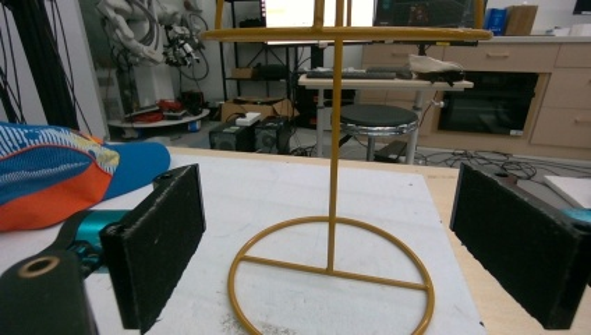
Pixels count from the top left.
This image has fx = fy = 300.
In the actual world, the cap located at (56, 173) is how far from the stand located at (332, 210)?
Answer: 297 mm
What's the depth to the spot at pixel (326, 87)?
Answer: 1418 mm
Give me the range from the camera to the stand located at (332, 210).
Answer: 220 mm
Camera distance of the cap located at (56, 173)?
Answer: 318 mm
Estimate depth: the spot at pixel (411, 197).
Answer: 361 mm
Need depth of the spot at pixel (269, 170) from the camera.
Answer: 440 mm
